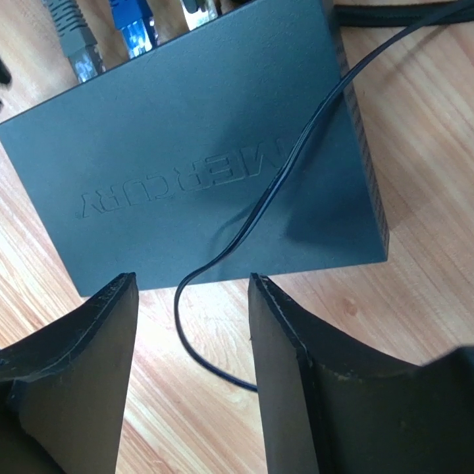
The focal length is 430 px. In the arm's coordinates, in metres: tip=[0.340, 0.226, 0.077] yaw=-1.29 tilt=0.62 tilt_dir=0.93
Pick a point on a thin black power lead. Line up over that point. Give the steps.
Thin black power lead: at (334, 96)
Spot straight below the gripper: (222, 249)
Gap right in the image ~ 0.039 m
Gap up in the image ~ 0.062 m
Image right, in the arm's axes = (cos(yaw), sin(yaw)) = (cos(-1.29), sin(-1.29)) = (0.277, -0.961)
Image up, in the arm's axes = (-sin(yaw), cos(yaw)) = (0.961, 0.277)
Move = gap right * image right + gap up * image up = 0.039 * (0.277, -0.961) + 0.062 * (0.961, 0.277) = (0.070, -0.020) m
New position = tip + move = (0.340, 0.226) + (0.070, -0.020) = (0.410, 0.206) m
Length of the move = sqrt(0.070**2 + (-0.020)**2) = 0.073 m
Lined up to begin with (within 0.02 m)? 0.073 >= 0.02, so no
